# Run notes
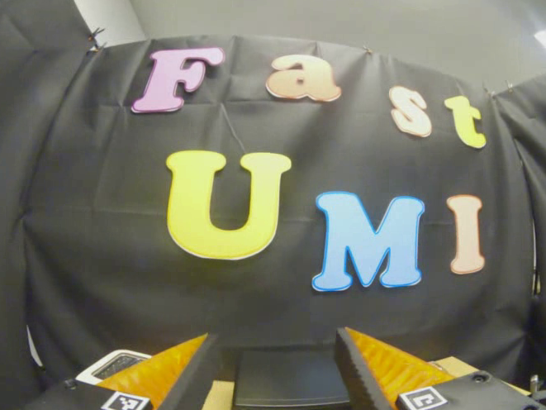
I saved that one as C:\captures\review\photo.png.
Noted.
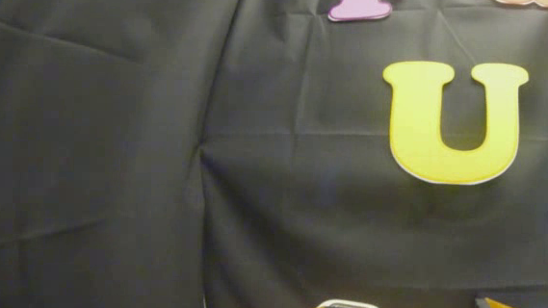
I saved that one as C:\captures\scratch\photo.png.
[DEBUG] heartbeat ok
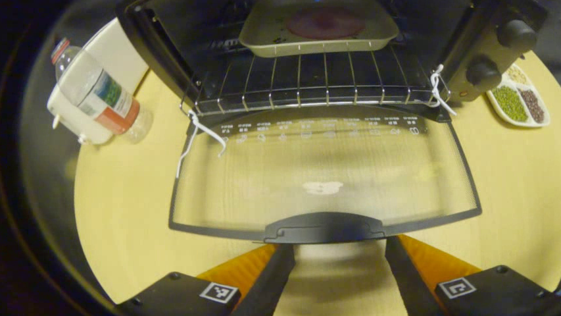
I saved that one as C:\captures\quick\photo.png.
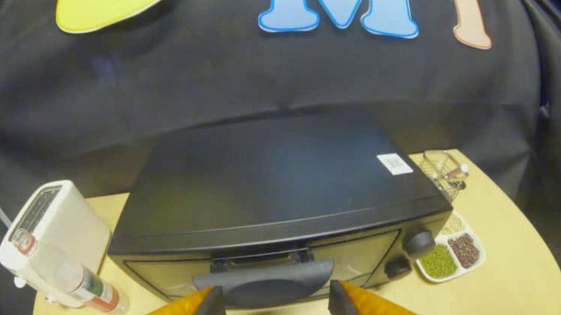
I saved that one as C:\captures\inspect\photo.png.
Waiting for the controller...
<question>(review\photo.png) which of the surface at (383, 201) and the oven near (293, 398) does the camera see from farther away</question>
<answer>surface at (383, 201)</answer>
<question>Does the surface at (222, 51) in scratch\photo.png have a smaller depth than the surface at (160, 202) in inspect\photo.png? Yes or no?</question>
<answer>No.</answer>
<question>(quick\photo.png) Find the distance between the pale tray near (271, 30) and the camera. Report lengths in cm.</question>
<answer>19.6</answer>
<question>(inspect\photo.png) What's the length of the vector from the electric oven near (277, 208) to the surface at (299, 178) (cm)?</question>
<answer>4.3</answer>
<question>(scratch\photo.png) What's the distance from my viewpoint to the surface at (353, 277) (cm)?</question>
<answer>71.4</answer>
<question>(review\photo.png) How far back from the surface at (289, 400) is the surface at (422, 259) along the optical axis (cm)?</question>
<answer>38.2</answer>
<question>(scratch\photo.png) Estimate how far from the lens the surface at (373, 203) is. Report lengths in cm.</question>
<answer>69.0</answer>
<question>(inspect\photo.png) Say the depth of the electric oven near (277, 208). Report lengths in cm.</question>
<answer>18.2</answer>
